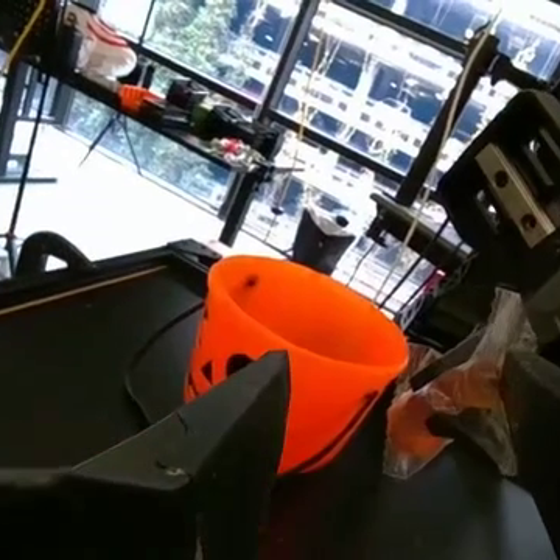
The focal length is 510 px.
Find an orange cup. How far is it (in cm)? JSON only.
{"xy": [279, 308], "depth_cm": 49.2}
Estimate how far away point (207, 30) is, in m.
3.446
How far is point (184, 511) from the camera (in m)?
0.057
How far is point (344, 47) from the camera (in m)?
3.301
